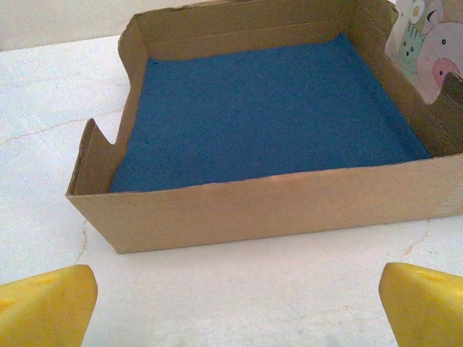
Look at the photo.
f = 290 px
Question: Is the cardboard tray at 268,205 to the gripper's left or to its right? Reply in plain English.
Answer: Aligning the TCP with the cardboard tray at 268,205 requires a shift to the right.

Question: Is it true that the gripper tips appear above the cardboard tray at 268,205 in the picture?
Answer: No.

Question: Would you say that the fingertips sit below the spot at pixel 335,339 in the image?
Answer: No.

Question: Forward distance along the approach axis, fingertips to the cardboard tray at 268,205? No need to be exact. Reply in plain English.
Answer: Depth-wise, along the approach, the cardboard tray at 268,205 lies in front of the fingers by 5cm.

